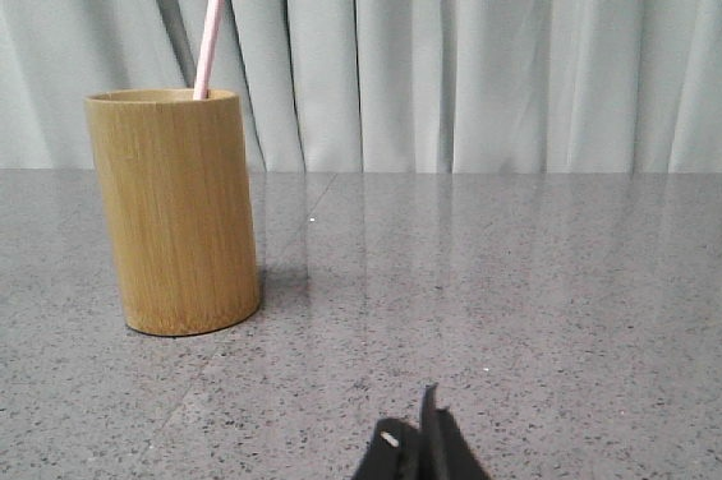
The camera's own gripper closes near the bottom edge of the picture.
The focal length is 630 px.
up or down, gripper frame, gripper line to the pale pink chopstick seen at (206, 49), how far
a. up by 7.4 centimetres
b. down by 7.4 centimetres
Answer: a.
After going 20 centimetres forward, am I still short of the pale pink chopstick seen at (206, 49)?
a. Yes
b. No
Answer: a.
Is the bamboo cylinder seen at (176, 211) sitting left or right of the fingertips?
a. left
b. right
Answer: a.
Left/right offset of the pale pink chopstick seen at (206, 49) with respect to the end effector?
a. right by 12.5 centimetres
b. left by 12.5 centimetres
Answer: b.
